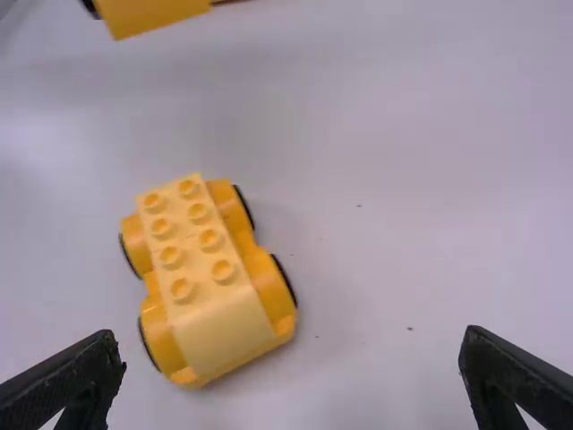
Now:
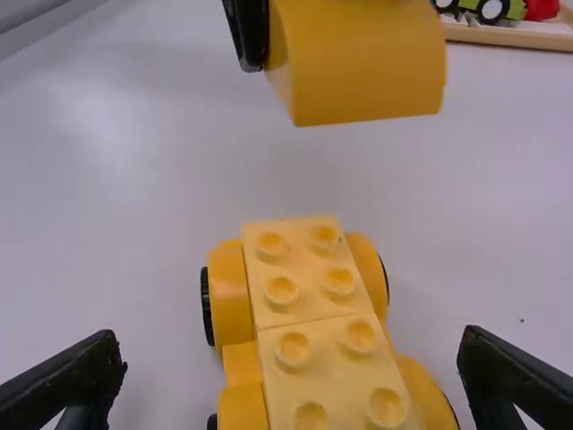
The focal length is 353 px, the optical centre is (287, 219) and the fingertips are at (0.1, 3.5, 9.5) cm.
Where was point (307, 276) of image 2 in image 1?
[178, 214]
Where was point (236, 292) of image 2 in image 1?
[140, 239]
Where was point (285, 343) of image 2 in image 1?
[164, 254]
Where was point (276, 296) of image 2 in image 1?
[156, 231]
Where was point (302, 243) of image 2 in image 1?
[174, 195]
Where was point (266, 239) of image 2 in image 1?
[149, 199]
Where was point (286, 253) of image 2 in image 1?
[163, 204]
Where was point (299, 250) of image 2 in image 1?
[172, 200]
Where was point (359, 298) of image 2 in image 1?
[212, 218]
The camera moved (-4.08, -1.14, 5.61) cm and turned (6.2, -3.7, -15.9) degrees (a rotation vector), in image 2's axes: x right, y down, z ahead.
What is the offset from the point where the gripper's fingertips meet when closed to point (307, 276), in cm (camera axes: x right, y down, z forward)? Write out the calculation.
Same point in image 1: (178, 214)
Lens distortion: small
Corrected for the turn = (178, 214) rotated by (-6.2, 3.7, 15.9) degrees = (202, 225)
Shift in x = 202 - 307 = -105 px
Pixels from centre = 202 - 287 = -85 px
Depth = (focal length * move right - pixels from centre * move ahead) / shift = (353 * (-4.08) - (-85) * 5.61) / (-105) = (-1440.24 - (-476.85)) / (-105) = -963.39 / (-105) = 9.2 cm
Right of the camera = (x - centre x) * depth / focal length = (307 - 287) * 9.2 / 353 = 0.5 cm
Down from the camera = (y - centre y) * depth / focal length = (276 - 219) * 9.2 / 353 = 1.5 cm
Offset = (right, down, depth) - fingertips = (0.5, 1.5, 9.2) - (0.1, 3.5, 9.5) = (0.4, -2.0, -0.3) cm
If I closed now, would that point be between the fingertips? no
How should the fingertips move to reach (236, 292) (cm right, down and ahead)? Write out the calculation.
Same point in image 1: (140, 239)
Lens distortion: small
Corrected for the turn = (140, 239) rotated by (-6.2, 3.7, 15.9) degrees = (160, 239)
Shift in x = 160 - 236 = -76 px
Pixels from centre = 160 - 287 = -127 px
Depth = (focal length * move right - pixels from centre * move ahead) / shift = (353 * (-4.08) - (-127) * 5.61) / (-76) = (-1440.24 - (-712.47)) / (-76) = -727.77 / (-76) = 9.6 cm
Right of the camera = (x - centre x) * depth / focal length = (236 - 287) * 9.6 / 353 = -1.4 cm
Down from the camera = (y - centre y) * depth / focal length = (292 - 219) * 9.6 / 353 = 2.0 cm
Offset = (right, down, depth) - fingertips = (-1.4, 2.0, 9.6) - (0.1, 3.5, 9.5) = (-1.5, -1.5, 0.1) cm
If I closed now, would that point be between the fingertips? maybe
